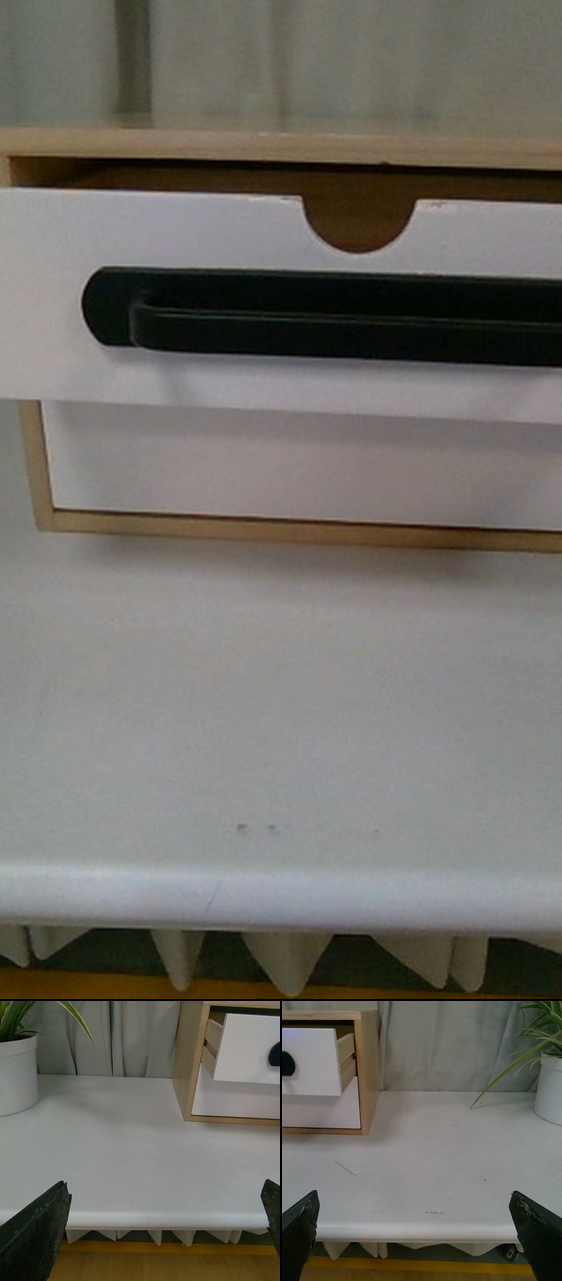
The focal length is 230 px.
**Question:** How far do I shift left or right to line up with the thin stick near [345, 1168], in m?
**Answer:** 0.078 m left

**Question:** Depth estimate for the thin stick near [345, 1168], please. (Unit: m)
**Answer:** 0.355 m

